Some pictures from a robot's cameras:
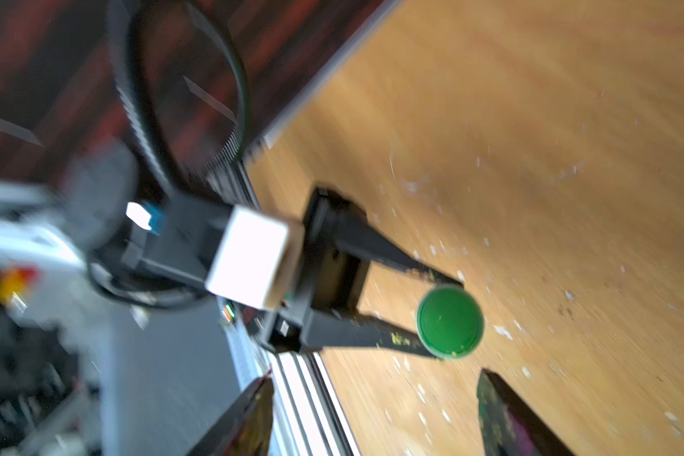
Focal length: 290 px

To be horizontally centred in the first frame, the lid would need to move left.
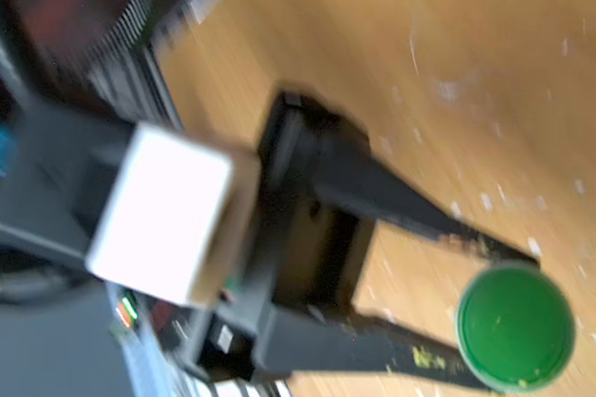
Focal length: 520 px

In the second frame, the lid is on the right.
